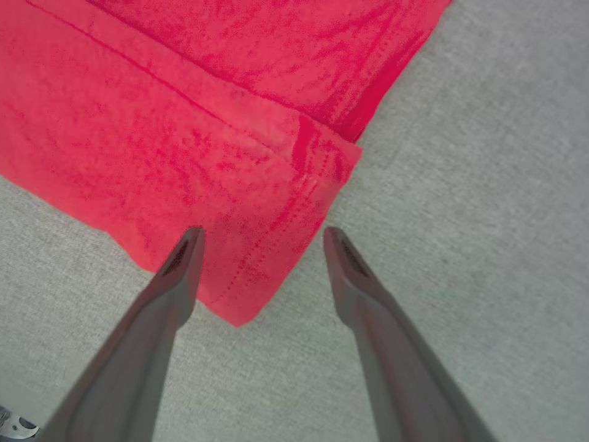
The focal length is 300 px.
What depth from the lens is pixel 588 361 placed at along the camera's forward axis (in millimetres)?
162

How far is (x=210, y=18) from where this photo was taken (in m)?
0.110

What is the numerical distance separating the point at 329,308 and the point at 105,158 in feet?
0.382

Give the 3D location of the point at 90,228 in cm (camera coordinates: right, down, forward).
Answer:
(-9.1, 0.3, 12.4)

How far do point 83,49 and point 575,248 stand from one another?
22.8cm

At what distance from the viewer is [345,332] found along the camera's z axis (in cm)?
14.5

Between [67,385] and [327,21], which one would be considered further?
[67,385]

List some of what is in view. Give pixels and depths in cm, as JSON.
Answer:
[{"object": "garment", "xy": [237, 269], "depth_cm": 13.1}]

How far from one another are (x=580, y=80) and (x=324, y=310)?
5.78 inches

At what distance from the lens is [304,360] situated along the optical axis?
147mm

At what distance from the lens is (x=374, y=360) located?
0.071 meters

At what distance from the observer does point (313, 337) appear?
0.475 ft

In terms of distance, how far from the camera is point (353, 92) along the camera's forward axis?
0.119 meters

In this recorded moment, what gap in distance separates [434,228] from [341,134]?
5.9 centimetres

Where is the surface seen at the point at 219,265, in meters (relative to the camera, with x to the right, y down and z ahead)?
(-0.033, 0.019, 0.129)

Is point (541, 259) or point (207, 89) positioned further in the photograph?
point (541, 259)

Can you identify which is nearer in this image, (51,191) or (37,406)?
(51,191)

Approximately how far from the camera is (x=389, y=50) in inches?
4.63
